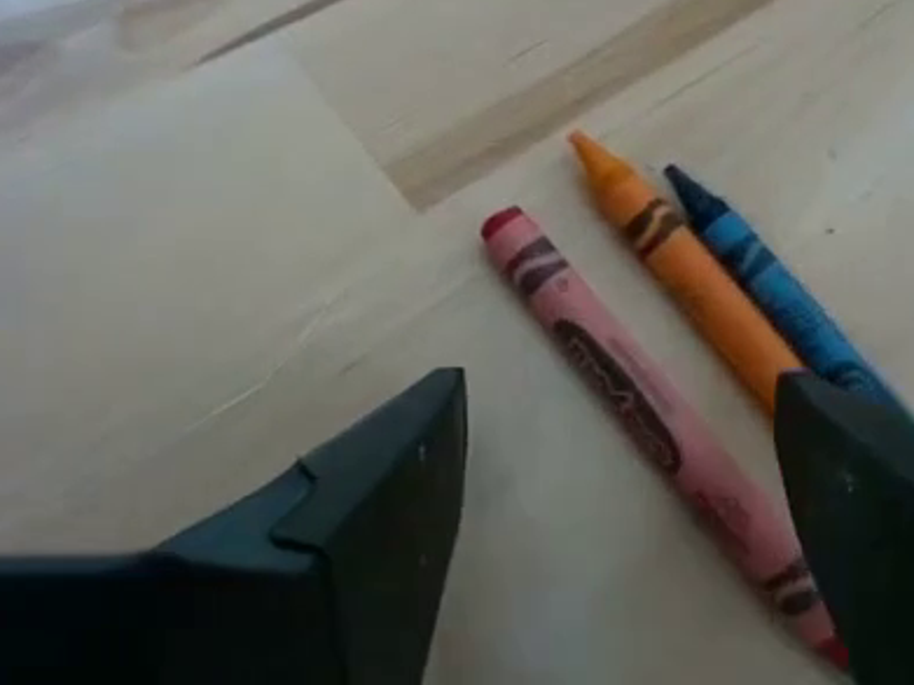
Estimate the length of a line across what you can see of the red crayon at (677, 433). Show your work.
True size: about 1.0 cm
Opposite edges: (647, 459), (697, 417)
Size in the image = sqrt((697 - 647)^2 + (459 - 417)^2) = 65 px
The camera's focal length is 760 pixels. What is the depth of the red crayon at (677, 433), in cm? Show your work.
Distance = focal length * true size / size in the image = 760 * 1.0 / 65 = 11.7 cm
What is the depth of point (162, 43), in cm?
12.8
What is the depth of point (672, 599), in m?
0.110
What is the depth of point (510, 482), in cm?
11.2
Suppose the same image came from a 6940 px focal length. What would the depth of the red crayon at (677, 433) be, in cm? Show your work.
Distance = focal length * true size / size in the image = 6940 * 1.0 / 65 = 106.8 cm
